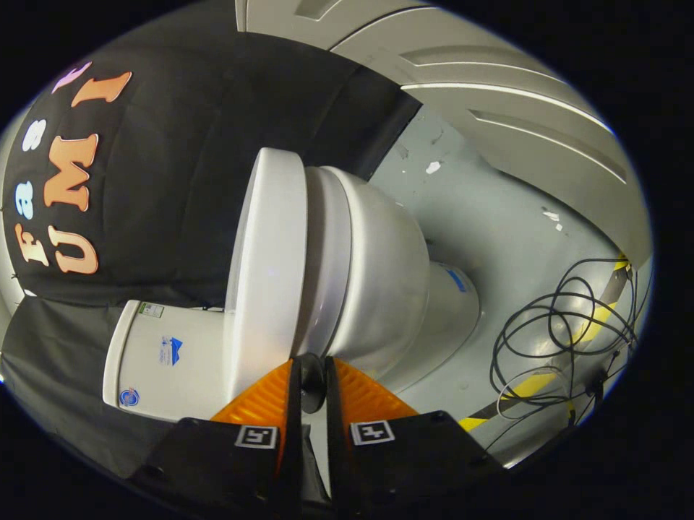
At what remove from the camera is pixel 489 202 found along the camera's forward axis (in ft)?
1.636

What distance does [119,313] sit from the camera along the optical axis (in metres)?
0.848

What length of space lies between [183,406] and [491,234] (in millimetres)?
822

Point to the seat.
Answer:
[326, 267]

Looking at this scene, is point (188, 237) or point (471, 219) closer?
point (471, 219)

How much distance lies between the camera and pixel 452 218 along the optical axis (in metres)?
0.593

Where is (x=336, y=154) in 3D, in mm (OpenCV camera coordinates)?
(-31, -573, 995)

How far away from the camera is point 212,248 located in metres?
1.086

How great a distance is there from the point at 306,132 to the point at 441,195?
65.6 centimetres

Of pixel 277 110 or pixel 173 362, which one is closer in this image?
pixel 173 362

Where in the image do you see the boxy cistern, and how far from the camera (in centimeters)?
(165, 361), 36.3 centimeters

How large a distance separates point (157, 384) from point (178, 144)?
100.0 cm

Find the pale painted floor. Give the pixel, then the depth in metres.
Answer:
(491,217), 0.488 metres

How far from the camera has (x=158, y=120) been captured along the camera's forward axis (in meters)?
0.528

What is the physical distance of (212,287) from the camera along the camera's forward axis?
1.266m

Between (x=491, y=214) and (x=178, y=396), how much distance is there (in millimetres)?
869

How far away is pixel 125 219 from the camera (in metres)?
0.727

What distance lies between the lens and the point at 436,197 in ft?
2.192

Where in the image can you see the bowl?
(390, 289)

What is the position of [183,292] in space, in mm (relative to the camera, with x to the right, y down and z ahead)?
(-1021, 234, 1191)

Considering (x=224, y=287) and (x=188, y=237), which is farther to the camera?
(x=224, y=287)

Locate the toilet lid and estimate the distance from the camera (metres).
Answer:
(267, 267), 0.117 metres
